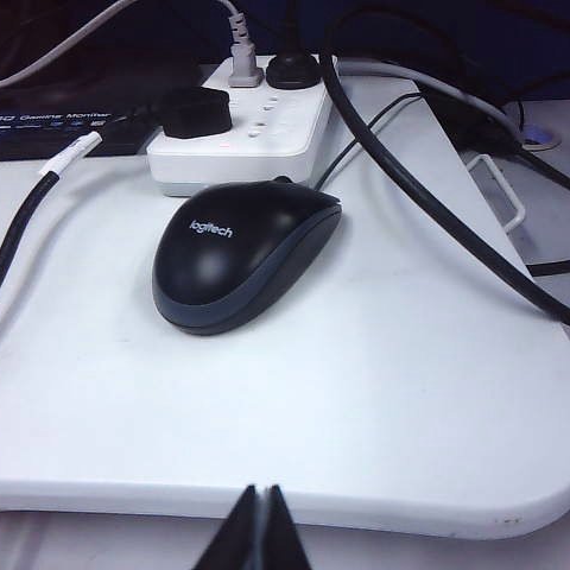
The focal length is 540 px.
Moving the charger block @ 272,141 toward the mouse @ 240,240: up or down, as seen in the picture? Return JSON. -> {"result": "down"}
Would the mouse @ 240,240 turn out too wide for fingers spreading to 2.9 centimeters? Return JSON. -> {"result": true}
